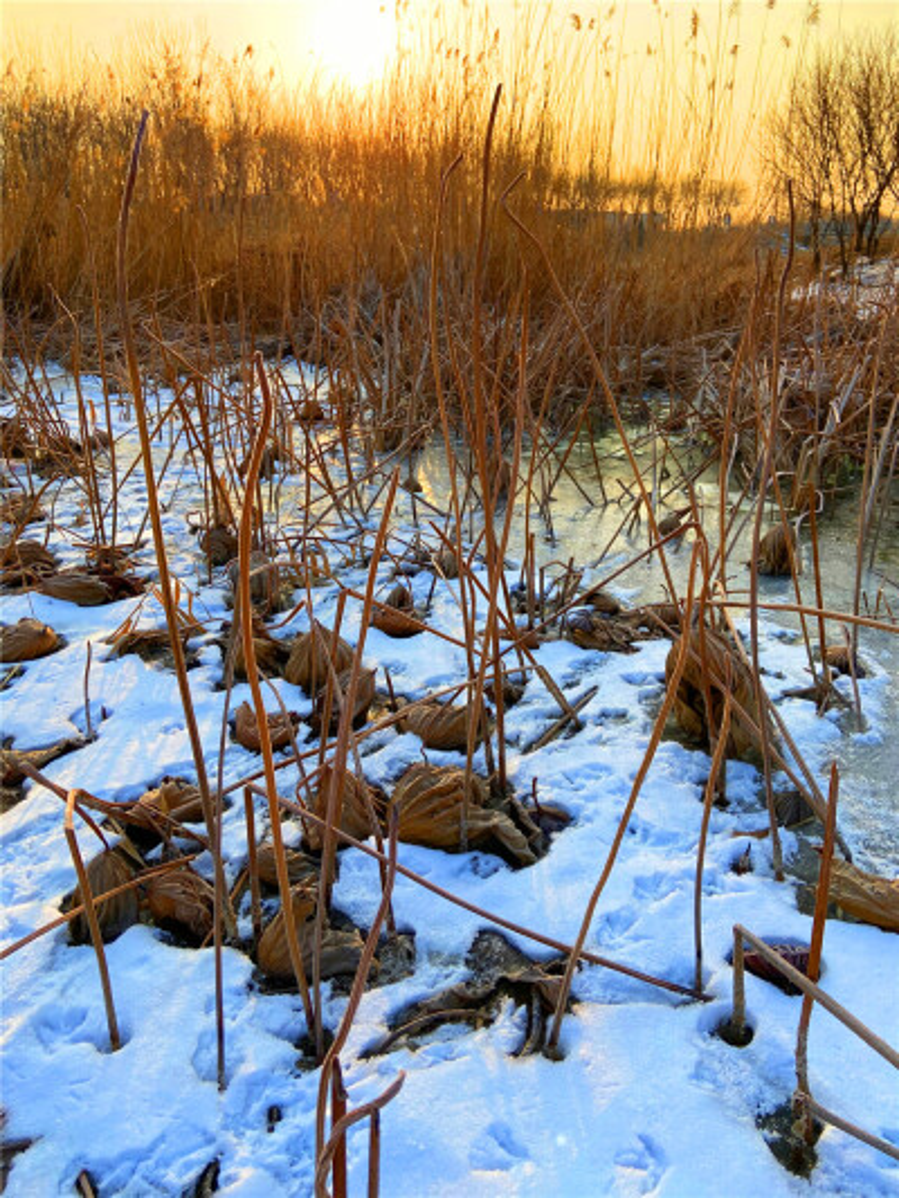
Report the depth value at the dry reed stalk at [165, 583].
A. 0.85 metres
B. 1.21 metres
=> B
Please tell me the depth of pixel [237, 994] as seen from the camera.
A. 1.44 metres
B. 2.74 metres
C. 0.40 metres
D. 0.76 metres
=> A
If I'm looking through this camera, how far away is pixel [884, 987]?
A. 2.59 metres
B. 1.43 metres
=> B
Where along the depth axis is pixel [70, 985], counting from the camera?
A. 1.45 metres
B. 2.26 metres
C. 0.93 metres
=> A
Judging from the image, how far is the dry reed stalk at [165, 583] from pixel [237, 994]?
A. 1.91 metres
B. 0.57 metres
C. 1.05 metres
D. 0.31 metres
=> B
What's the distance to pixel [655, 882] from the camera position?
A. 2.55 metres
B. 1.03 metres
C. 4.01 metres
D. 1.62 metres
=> D
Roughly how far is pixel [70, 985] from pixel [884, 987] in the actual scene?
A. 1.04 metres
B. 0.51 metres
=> A
